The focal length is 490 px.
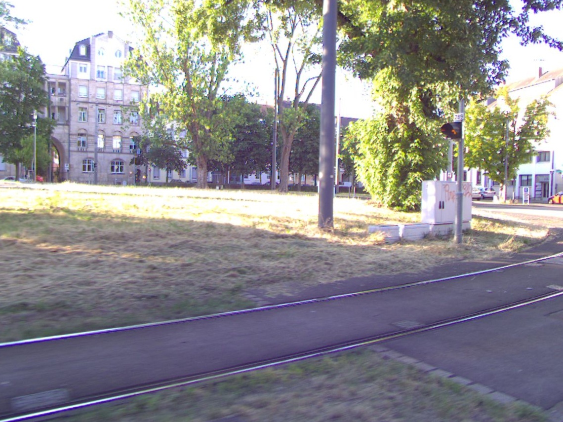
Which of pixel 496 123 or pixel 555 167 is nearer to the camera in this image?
pixel 496 123

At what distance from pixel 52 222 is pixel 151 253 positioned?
2.84 meters

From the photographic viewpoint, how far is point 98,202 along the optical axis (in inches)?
494

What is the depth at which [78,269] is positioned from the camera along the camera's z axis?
624 centimetres

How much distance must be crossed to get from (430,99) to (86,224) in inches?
448

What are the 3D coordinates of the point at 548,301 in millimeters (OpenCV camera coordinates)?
(3392, 1101, 6648)

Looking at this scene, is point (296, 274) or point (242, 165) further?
point (242, 165)

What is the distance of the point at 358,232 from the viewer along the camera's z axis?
450 inches

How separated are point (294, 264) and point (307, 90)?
3253 cm

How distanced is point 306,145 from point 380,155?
43765 millimetres

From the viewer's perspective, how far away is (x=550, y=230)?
54.2 feet

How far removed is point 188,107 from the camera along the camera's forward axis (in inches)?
1514

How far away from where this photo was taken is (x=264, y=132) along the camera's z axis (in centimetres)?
6516

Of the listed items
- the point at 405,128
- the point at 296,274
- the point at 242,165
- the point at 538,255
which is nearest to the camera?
the point at 296,274

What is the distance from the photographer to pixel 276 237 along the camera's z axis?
946 centimetres

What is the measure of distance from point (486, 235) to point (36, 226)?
10.8 meters

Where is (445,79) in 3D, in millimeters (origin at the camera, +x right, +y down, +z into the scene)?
(4768, -3721, 14702)

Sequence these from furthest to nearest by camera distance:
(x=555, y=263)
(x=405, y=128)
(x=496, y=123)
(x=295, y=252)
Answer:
(x=496, y=123), (x=405, y=128), (x=555, y=263), (x=295, y=252)

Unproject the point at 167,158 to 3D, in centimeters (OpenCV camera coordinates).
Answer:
(-1667, -740, 6936)

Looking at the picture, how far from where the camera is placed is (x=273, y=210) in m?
13.1

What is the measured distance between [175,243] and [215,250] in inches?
29.8

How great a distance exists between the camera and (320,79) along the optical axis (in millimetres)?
11316
